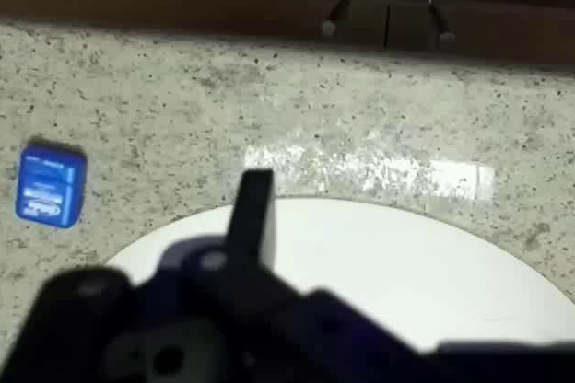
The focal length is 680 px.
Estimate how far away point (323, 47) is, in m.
0.431
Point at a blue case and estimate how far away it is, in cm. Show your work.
Pixel: (50, 192)
Edges: (45, 224), (55, 149)
Size in the image = sqrt((55 - 45)^2 + (224 - 149)^2) = 76 px
Physical size: about 5.2 cm
Distance = focal length * physical size / size in the image = 680 * 5.2 / 76 = 46.5 cm
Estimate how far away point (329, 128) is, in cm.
43.9
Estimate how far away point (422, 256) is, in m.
0.465
